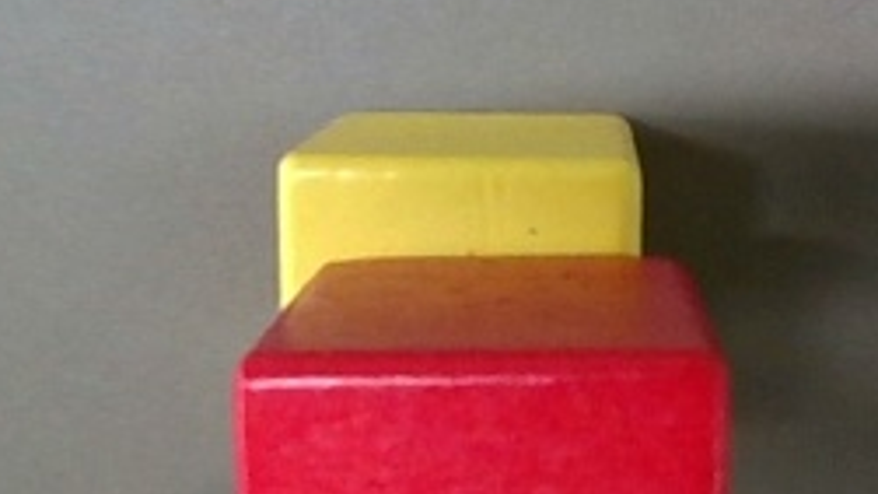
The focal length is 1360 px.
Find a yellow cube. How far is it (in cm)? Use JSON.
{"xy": [393, 183], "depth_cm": 18.4}
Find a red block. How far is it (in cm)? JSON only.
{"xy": [484, 443], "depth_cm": 13.6}
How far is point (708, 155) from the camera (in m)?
0.23
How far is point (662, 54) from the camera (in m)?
0.23
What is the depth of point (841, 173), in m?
0.23
